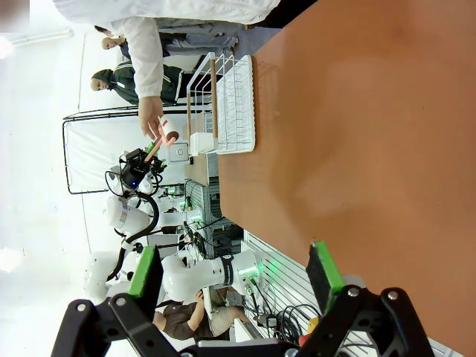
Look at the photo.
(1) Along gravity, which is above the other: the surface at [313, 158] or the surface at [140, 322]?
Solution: The surface at [140, 322].
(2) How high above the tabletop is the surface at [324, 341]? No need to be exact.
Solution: 0.30 meters.
